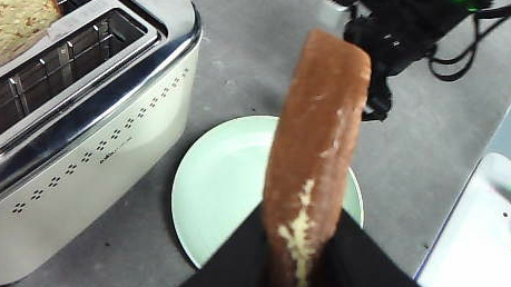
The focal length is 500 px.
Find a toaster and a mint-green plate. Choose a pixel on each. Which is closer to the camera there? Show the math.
Toaster: pixel (49, 136), depth ≈ 33.6 cm
Mint-green plate: pixel (217, 188), depth ≈ 53.9 cm
Comparison: 33.6 < 53.9
Closer: toaster
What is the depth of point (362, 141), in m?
0.629
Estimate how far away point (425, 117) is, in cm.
68.0
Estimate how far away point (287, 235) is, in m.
0.090
